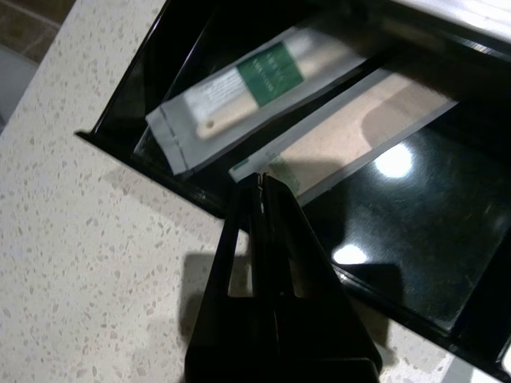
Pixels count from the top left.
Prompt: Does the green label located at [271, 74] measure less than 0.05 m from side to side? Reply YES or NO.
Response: YES

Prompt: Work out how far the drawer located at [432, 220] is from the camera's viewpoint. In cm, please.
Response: approximately 18.7 cm

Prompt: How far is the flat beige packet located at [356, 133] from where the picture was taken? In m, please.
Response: approximately 0.184 m

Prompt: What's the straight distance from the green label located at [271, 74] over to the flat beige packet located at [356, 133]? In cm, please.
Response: approximately 5.4 cm

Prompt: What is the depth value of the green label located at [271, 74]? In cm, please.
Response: approximately 18.8 cm

